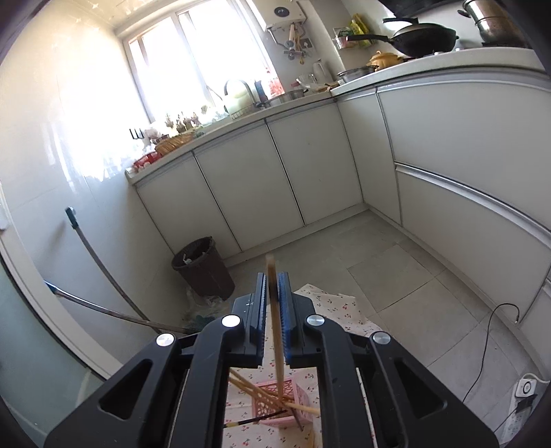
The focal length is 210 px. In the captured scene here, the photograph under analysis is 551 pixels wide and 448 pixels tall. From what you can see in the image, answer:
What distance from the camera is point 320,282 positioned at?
94.0 cm

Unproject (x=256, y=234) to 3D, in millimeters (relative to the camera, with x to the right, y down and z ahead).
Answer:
(-90, 36, 1222)

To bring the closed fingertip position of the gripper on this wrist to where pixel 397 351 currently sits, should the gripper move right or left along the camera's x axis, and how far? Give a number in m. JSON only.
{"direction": "right", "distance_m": 0.042}

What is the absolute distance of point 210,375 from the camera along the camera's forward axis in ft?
0.160

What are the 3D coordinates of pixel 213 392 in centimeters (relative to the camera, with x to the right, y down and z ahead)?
(-1.6, 4.4, 4.3)

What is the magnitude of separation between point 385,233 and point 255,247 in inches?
29.49

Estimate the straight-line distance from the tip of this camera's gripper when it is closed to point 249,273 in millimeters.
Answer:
1095

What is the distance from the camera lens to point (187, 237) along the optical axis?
1167 millimetres

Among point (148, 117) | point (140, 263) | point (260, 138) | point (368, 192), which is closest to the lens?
point (140, 263)

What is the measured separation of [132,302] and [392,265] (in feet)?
3.473

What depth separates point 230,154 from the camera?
3.340ft

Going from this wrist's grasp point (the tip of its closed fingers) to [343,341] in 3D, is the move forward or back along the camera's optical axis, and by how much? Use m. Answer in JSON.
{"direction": "back", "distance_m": 0.065}

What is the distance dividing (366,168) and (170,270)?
120.7 cm

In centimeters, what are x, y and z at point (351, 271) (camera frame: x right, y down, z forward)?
(36.6, 20.1, 91.5)

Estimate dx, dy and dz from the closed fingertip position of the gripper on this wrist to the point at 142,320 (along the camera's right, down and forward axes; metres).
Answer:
(-0.432, 0.271, 0.434)

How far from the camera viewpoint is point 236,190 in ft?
3.600

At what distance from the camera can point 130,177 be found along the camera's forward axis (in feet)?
3.146

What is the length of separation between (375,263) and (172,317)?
3.324 ft

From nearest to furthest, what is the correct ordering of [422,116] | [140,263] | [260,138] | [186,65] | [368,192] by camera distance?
1. [422,116]
2. [140,263]
3. [260,138]
4. [368,192]
5. [186,65]

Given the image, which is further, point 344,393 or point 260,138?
point 260,138

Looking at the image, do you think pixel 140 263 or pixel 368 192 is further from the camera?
pixel 368 192

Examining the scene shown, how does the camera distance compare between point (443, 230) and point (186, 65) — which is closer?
point (443, 230)

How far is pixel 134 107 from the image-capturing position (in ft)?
3.887

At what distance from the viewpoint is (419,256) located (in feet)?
2.584

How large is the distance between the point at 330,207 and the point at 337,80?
965 mm

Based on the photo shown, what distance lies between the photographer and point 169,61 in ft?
3.975

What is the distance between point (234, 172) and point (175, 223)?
0.443 metres
